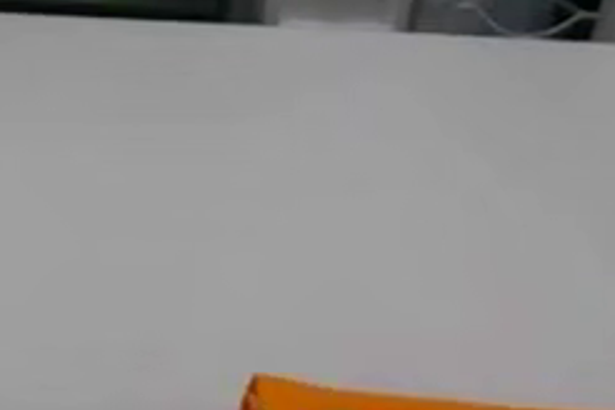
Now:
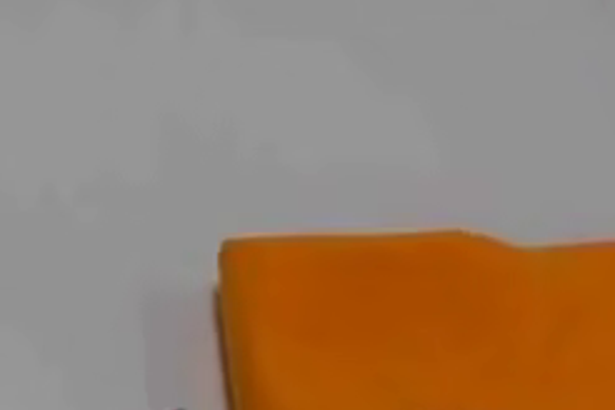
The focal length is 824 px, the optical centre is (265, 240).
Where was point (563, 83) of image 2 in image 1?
[506, 201]
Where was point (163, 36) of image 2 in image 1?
[84, 186]
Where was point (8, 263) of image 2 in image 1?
out of view
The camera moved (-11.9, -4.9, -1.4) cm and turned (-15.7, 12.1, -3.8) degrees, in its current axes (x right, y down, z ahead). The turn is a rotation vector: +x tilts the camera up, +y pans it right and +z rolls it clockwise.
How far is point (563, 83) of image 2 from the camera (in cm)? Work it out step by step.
In image 1: (506, 201)
Lens distortion: small
Without the rotation = (506, 201) rotated by (15.7, -12.1, 3.8) degrees = (341, -18)
Shift in x = 341 − 563 = -222 px
Pixels from centre = 341 − 265 = 76 px
Depth = (focal length × move right − pixels from centre × move ahead) ÷ shift = (824 × (-11.9) − 76 × (-1.4)) ÷ (-222) = (-9805.6 − (-106.4)) ÷ (-222) = -9699.2 ÷ (-222) = 43.7 cm
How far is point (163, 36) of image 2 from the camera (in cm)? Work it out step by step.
In image 1: (84, 186)
Lens distortion: small
Without the rotation = (84, 186) rotated by (15.7, -12.1, 3.8) degrees = (-117, -86)
Shift in x = -117 − 163 = -280 px
Pixels from centre = -117 − 265 = -382 px
Depth = (focal length × move right − pixels from centre × move ahead) ÷ shift = (824 × (-11.9) − (-382) × (-1.4)) ÷ (-280) = (-9805.6 − 534.8) ÷ (-280) = -10340.4 ÷ (-280) = 36.9 cm
